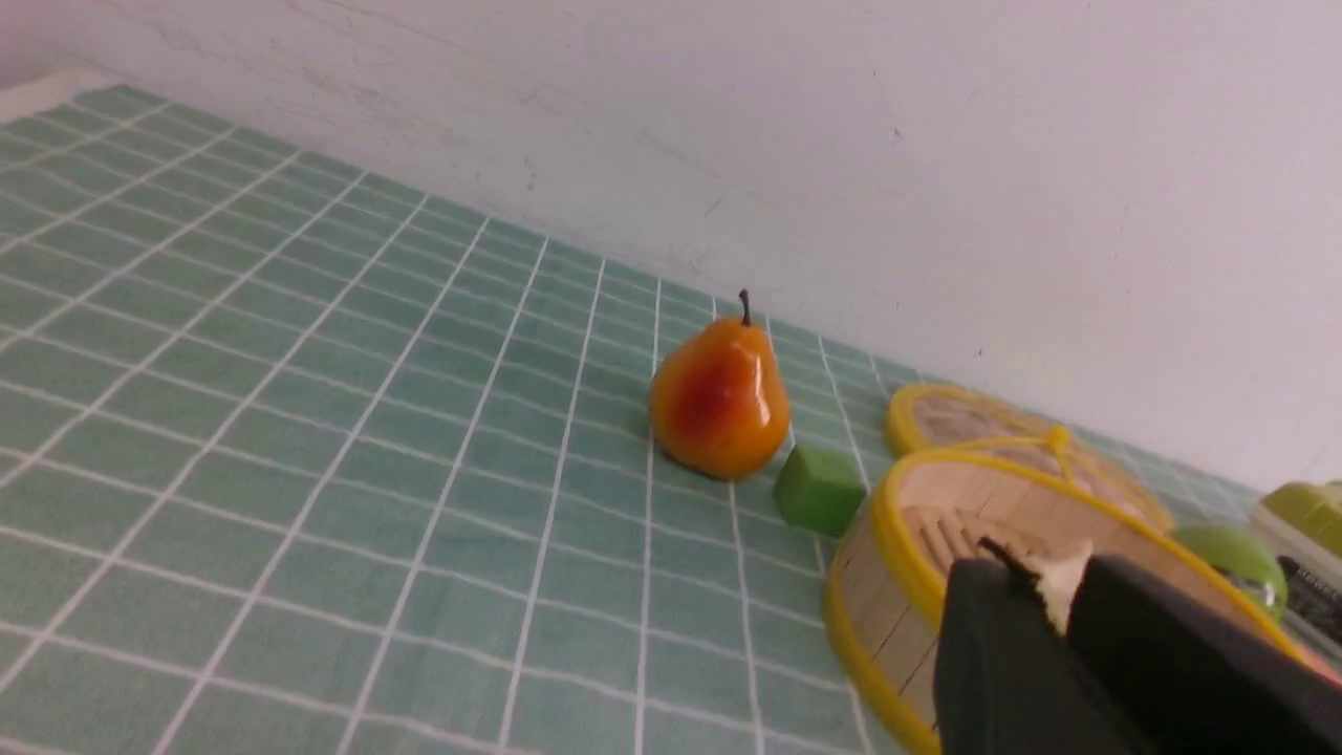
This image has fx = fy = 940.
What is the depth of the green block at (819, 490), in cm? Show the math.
Actual span: about 4.5 cm
Endpoints: (808, 528), (831, 451)
Span in the image = sqrt((831 - 808)^2 + (528 - 451)^2) = 80 px
Distance = focal length * actual span / span in the image = 940 * 4.5 / 80 = 52.9 cm
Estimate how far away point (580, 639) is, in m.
0.369
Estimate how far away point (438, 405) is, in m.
0.483
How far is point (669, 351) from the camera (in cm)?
64.8
